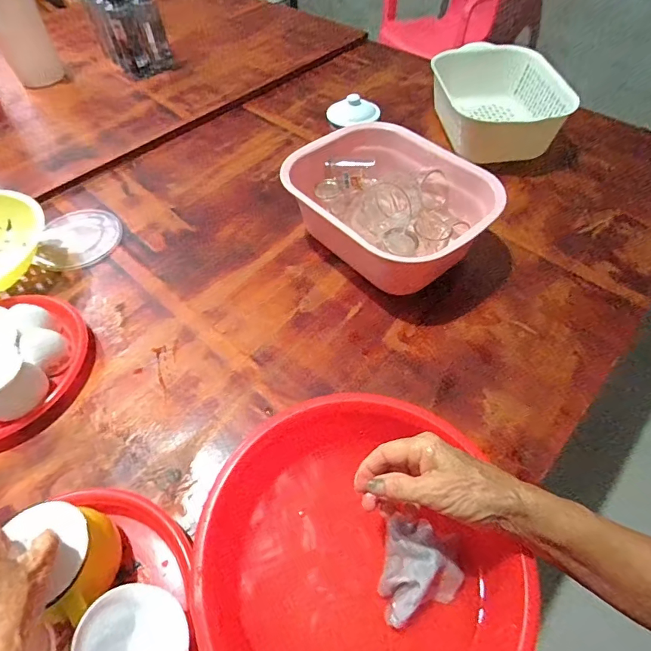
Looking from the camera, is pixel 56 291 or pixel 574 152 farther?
pixel 574 152

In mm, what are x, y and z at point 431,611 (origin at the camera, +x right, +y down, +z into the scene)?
(97, 262, 387)

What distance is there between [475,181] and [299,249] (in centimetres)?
27.8

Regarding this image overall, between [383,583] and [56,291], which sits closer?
[383,583]

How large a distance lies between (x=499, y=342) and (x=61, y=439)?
0.571m

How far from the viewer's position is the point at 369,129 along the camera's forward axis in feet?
2.148

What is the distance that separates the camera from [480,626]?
363mm

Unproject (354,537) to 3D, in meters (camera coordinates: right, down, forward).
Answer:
(0.029, 0.214, 0.425)

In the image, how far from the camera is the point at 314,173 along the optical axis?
655 millimetres

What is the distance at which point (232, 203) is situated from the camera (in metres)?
0.757

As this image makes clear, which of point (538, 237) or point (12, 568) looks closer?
point (12, 568)

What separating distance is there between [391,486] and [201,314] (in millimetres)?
384

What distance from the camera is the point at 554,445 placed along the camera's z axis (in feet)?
1.608

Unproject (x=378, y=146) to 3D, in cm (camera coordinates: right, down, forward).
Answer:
(8.2, -27.9, 66.0)

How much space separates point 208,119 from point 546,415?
2.861ft

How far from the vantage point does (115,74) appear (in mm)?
1031

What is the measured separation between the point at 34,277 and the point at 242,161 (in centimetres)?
42.1

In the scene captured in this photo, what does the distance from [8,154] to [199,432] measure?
29.87 inches

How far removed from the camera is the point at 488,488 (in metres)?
0.315

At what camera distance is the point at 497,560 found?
1.227 ft

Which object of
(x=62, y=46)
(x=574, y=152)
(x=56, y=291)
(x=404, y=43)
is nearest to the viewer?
(x=56, y=291)

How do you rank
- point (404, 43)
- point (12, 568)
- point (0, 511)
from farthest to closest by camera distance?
1. point (404, 43)
2. point (0, 511)
3. point (12, 568)

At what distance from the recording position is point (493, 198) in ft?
1.912
